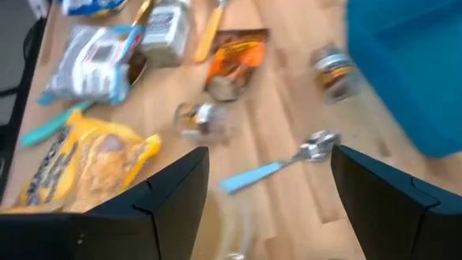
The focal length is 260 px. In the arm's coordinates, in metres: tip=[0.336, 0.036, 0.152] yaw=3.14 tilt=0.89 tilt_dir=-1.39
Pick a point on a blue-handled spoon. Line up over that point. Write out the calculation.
Blue-handled spoon: pixel (314, 150)
Spot straight below the gripper: (300, 214)
Gap right in the picture ≈ 0.020 m
Gap up in the picture ≈ 0.059 m
Picture right, in the arm's axes = (cos(yaw), sin(yaw)) = (cos(3.14), sin(3.14)) = (-1.000, 0.002)
Picture up, in the arm's axes = (-sin(yaw), cos(yaw)) = (-0.002, -1.000)
Move = gap right × picture right + gap up × picture up = 0.020 × (-1.000, 0.002) + 0.059 × (-0.002, -1.000) = (-0.020, -0.059) m
Target = tip + move = (0.336, 0.036) + (-0.020, -0.059) = (0.316, -0.023) m
Length of the move = √((-0.020)² + (-0.059)²) = 0.062 m
Already lined up (within 0.02 m)? 0.062 ≥ 0.02, so no
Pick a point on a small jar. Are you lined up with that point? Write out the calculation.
Small jar: pixel (169, 22)
Spot straight below the gripper: (300, 214)
Gap right in the picture ≈ -0.148 m
Gap up in the picture ≈ 0.240 m
Picture right, in the arm's axes = (cos(yaw), sin(yaw)) = (cos(3.14), sin(3.14)) = (-1.000, 0.002)
Picture up, in the arm's axes = (-sin(yaw), cos(yaw)) = (-0.002, -1.000)
Move = gap right × picture right + gap up × picture up = -0.148 × (-1.000, 0.002) + 0.240 × (-0.002, -1.000) = (0.148, -0.240) m
Target = tip + move = (0.336, 0.036) + (0.148, -0.240) = (0.484, -0.204) m
Length of the move = √(0.148² + (-0.240)²) = 0.282 m
Lined up (within 0.02 m)? 0.282 ≥ 0.02, so no
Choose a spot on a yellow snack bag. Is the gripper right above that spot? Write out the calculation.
Yellow snack bag: pixel (99, 154)
Spot straight below the gripper: (300, 214)
Gap right in the picture ≈ -0.200 m
Gap up in the picture ≈ 0.058 m
Picture right, in the arm's axes = (cos(yaw), sin(yaw)) = (cos(3.14), sin(3.14)) = (-1.000, 0.002)
Picture up, in the arm's axes = (-sin(yaw), cos(yaw)) = (-0.002, -1.000)
Move = gap right × picture right + gap up × picture up = -0.200 × (-1.000, 0.002) + 0.058 × (-0.002, -1.000) = (0.200, -0.058) m
Target = tip + move = (0.336, 0.036) + (0.200, -0.058) = (0.536, -0.022) m
Length of the move = √(0.200² + (-0.058)²) = 0.208 m
Lined up (within 0.02 m)? 0.208 ≥ 0.02, so no
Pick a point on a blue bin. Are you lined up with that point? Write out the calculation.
Blue bin: pixel (427, 19)
Spot straight below the gripper: (300, 214)
Gap right in the picture ≈ 0.181 m
Gap up in the picture ≈ 0.226 m
Picture right, in the arm's axes = (cos(yaw), sin(yaw)) = (cos(3.14), sin(3.14)) = (-1.000, 0.002)
Picture up, in the arm's axes = (-sin(yaw), cos(yaw)) = (-0.002, -1.000)
Move = gap right × picture right + gap up × picture up = 0.181 × (-1.000, 0.002) + 0.226 × (-0.002, -1.000) = (-0.181, -0.226) m
Target = tip + move = (0.336, 0.036) + (-0.181, -0.226) = (0.155, -0.190) m
Length of the move = √((-0.181)² + (-0.226)²) = 0.290 m
Lined up (within 0.02 m)? 0.290 ≥ 0.02, so no
